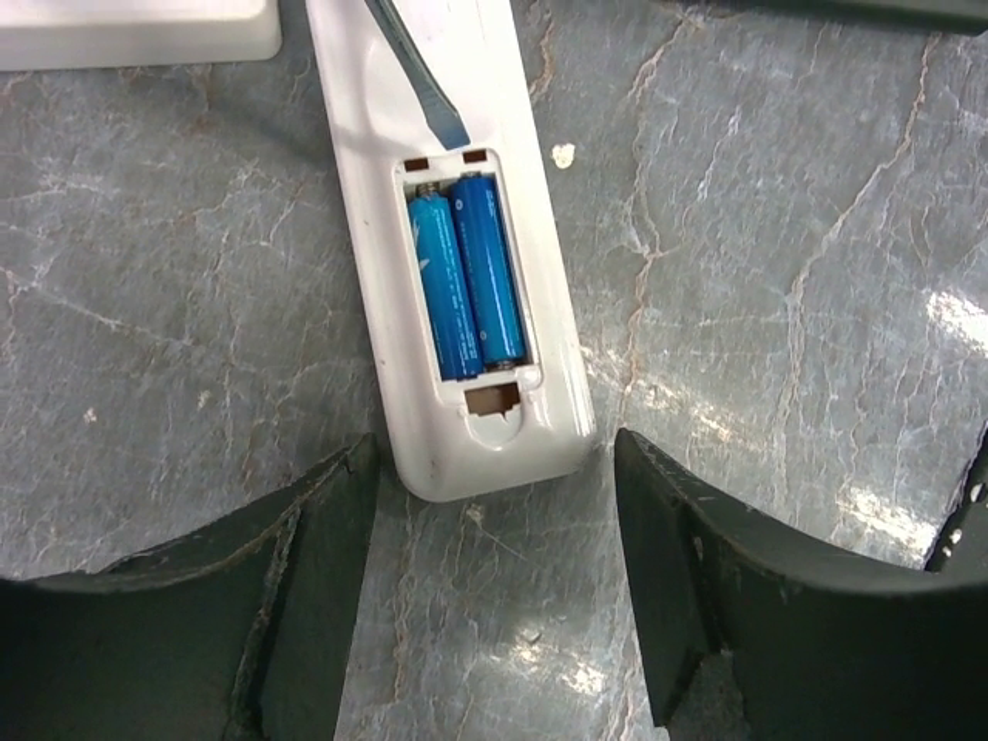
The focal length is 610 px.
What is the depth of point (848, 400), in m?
0.172
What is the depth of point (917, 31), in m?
0.180
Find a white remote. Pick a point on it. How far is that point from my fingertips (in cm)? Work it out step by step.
Where the fingertips would meet: at (493, 451), depth ≈ 14.9 cm
White remote: at (548, 337), depth ≈ 14.2 cm
Ahead = object depth − fingertip depth = 14.2 − 14.9 = -0.7 cm
Right of the fingertips ≈ 1.3 cm
Down from the fingertips ≈ -2.8 cm
Distance = √(ahead² + right² + down²) = √((-0.7)² + 1.3² + (-2.8)²) = 3.2 cm
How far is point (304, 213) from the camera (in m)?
0.153
